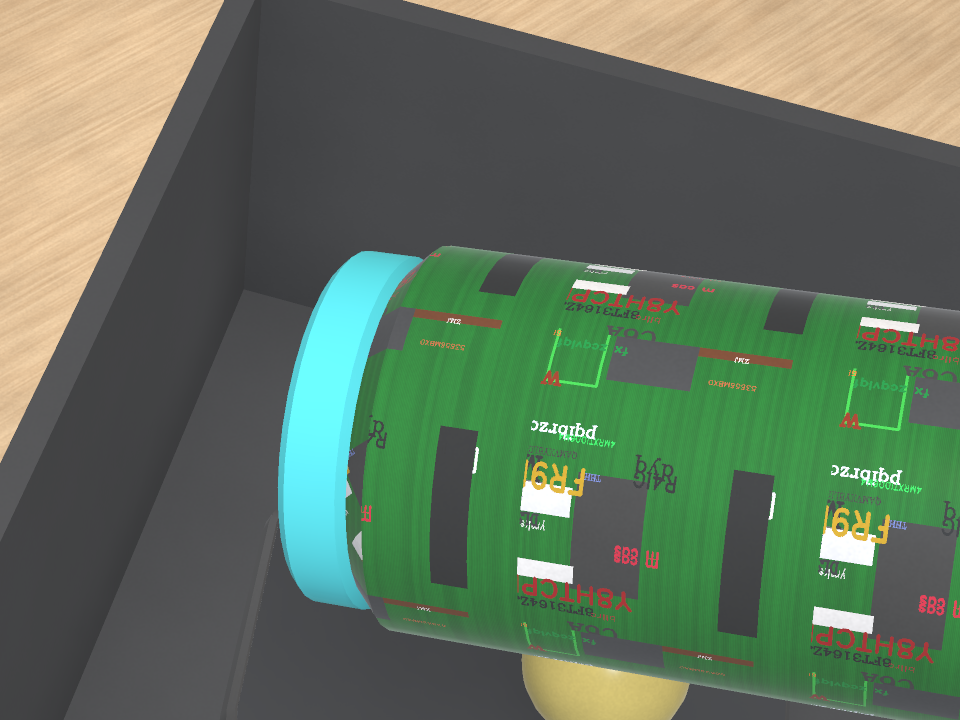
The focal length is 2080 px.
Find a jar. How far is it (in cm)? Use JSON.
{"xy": [635, 474], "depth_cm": 40.2}
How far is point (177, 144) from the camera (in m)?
0.471
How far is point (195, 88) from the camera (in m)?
0.483
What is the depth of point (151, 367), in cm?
50.0
